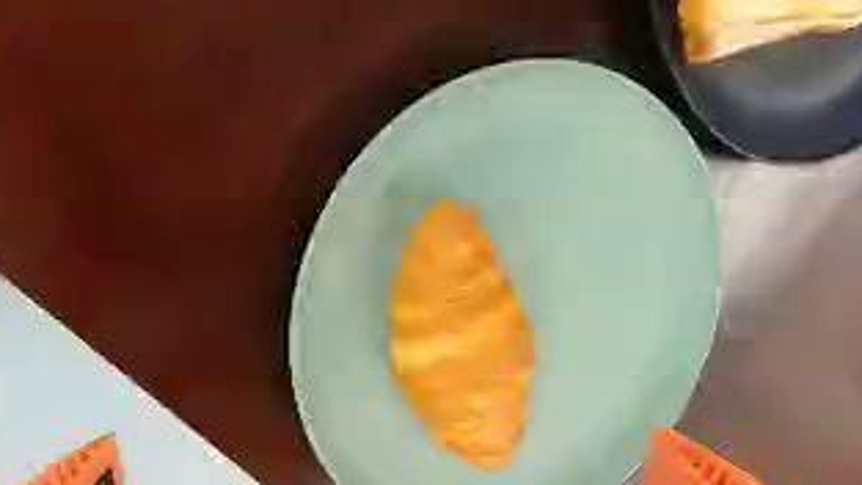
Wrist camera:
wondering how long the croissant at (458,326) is 0.122 metres
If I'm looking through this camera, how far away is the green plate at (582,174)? 0.338 metres
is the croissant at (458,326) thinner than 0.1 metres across Yes
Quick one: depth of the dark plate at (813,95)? 0.385 metres
